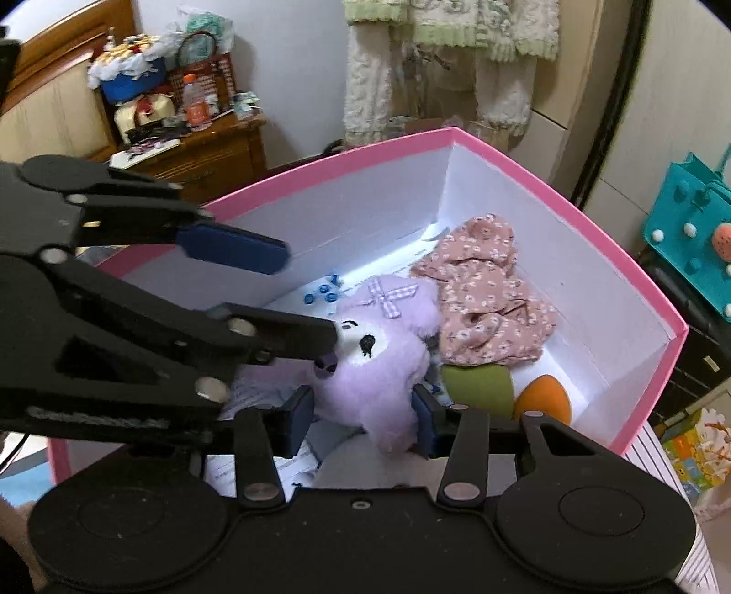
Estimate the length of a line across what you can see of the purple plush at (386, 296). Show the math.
Physical size ≈ 4.6 cm
Opposite edges: (357, 288), (439, 312)
Size in the image = sqrt((439 - 357)^2 + (312 - 288)^2) = 85 px
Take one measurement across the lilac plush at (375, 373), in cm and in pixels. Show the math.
Physical size ≈ 4.9 cm
Opposite edges: (359, 426), (393, 319)
Size in the image = sqrt((393 - 359)^2 + (426 - 319)^2) = 112 px
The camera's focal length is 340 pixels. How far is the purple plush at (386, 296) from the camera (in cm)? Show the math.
Depth = focal length * physical size / size in the image = 340 * 4.6 / 85 = 18.4 cm
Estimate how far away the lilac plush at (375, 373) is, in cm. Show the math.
Depth = focal length * physical size / size in the image = 340 * 4.9 / 112 = 14.9 cm
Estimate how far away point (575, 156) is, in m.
0.85
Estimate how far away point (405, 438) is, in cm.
13.7
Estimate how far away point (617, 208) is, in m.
0.67
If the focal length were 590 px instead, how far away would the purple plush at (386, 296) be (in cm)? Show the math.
Depth = focal length * physical size / size in the image = 590 * 4.6 / 85 = 31.9 cm
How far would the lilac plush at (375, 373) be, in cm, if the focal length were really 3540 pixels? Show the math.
Depth = focal length * physical size / size in the image = 3540 * 4.9 / 112 = 154.9 cm
